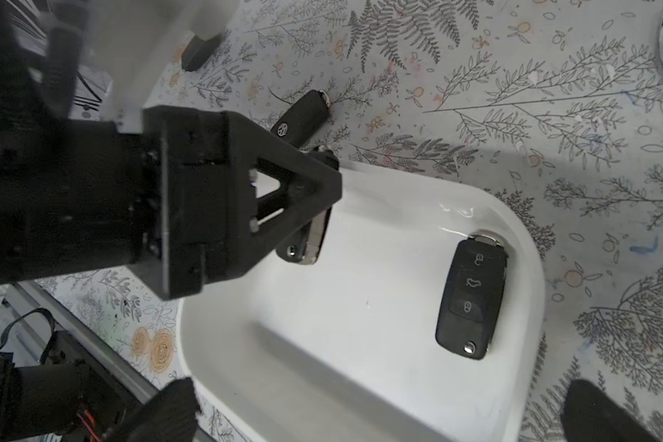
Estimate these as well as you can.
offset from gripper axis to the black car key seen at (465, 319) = Right: 0.050 m; down: 0.080 m.
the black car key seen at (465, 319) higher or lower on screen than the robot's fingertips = Higher.
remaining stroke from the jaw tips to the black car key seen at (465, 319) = 0.107 m.
